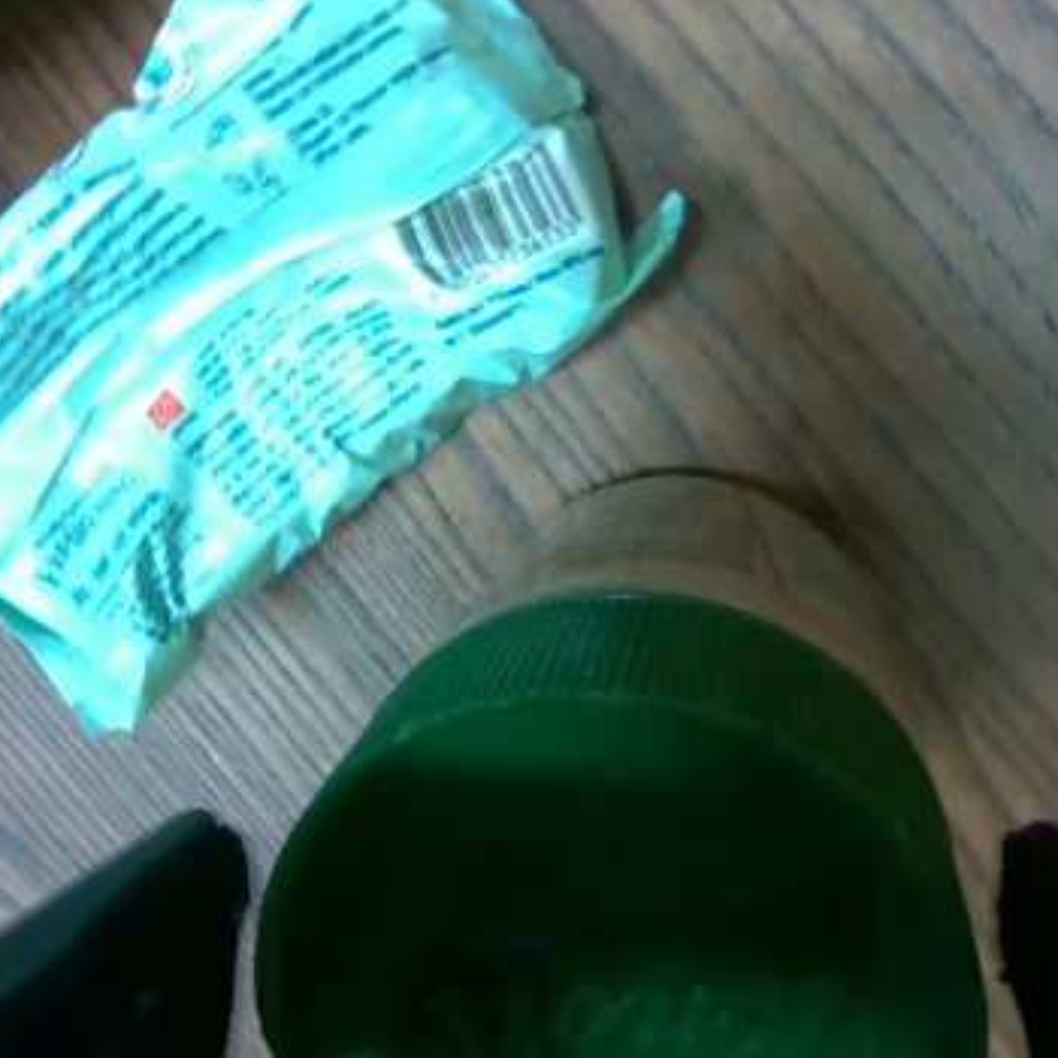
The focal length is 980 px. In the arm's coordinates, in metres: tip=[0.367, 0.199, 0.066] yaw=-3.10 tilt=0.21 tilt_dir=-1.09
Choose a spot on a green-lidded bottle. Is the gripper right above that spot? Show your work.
Green-lidded bottle: at (615, 863)
Where the gripper would land: (642, 870)
Gap right in the picture ~ -0.002 m
Gap up in the picture ~ 0.009 m
Picture right, in the arm's axes = (cos(yaw), sin(yaw)) = (cos(-3.10), sin(-3.10)) = (-0.999, -0.042)
Picture up, in the arm's axes = (-sin(yaw), cos(yaw)) = (0.042, -0.999)
Move = gap right * picture right + gap up * picture up = -0.002 * (-0.999, -0.042) + 0.009 * (0.042, -0.999) = (0.002, -0.009) m
Goal = tip + move = (0.367, 0.199) + (0.002, -0.009) = (0.369, 0.190) m
Length of the move = sqrt(0.002**2 + (-0.009)**2) = 0.009 m
Lined up (within 0.02 m)? 0.009 < 0.02, so yes
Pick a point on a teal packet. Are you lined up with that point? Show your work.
Teal packet: at (312, 255)
Where the gripper would land: (642, 870)
Gap right in the picture ~ -0.051 m
Gap up in the picture ~ 0.058 m
Picture right, in the arm's axes = (cos(yaw), sin(yaw)) = (cos(-3.10), sin(-3.10)) = (-0.999, -0.042)
Picture up, in the arm's axes = (-sin(yaw), cos(yaw)) = (0.042, -0.999)
Move = gap right * picture right + gap up * picture up = -0.051 * (-0.999, -0.042) + 0.058 * (0.042, -0.999) = (0.053, -0.056) m
Goal = tip + move = (0.367, 0.199) + (0.053, -0.056) = (0.420, 0.143) m
Length of the move = sqrt(0.053**2 + (-0.056)**2) = 0.077 m
Lined up (within 0.02 m)? 0.077 >= 0.02, so no
